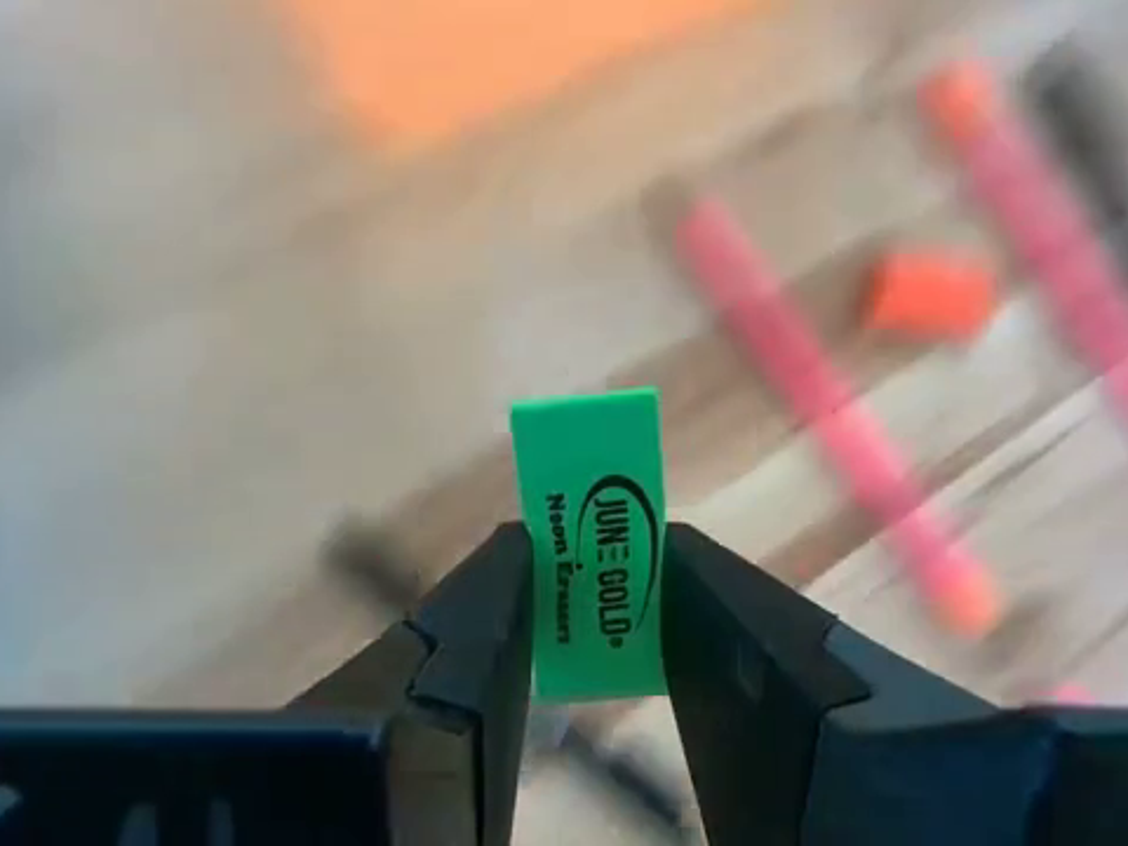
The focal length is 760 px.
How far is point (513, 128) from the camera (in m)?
0.20
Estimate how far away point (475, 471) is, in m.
0.20
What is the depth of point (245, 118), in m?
0.18
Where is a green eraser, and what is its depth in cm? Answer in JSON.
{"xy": [586, 435], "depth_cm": 9.6}
